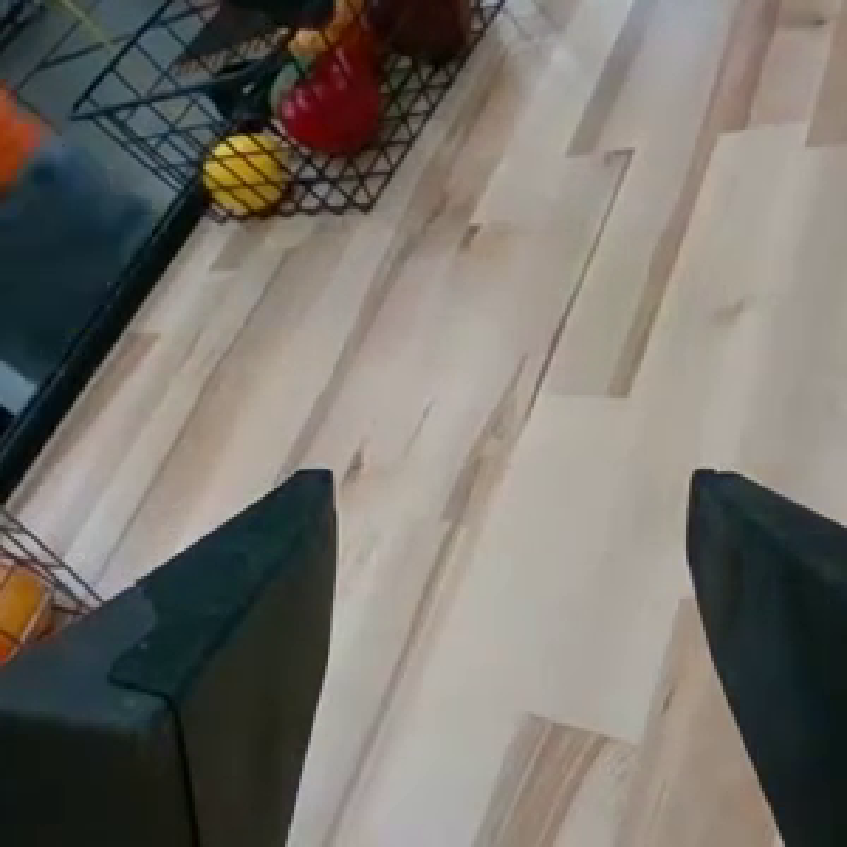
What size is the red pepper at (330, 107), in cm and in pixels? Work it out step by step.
True span ~ 6.5 cm
Edges: (330, 52), (330, 153)
Span in pixels = 153 - 52 = 101 px
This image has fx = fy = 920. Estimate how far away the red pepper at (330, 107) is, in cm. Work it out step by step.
Distance = focal length * true span / span in pixels = 920 * 6.5 / 101 = 59.2 cm
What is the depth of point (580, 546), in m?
0.34
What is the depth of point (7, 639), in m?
0.43
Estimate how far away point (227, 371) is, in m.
0.54
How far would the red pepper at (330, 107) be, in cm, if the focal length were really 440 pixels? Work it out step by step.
Distance = focal length * true span / span in pixels = 440 * 6.5 / 101 = 28.3 cm
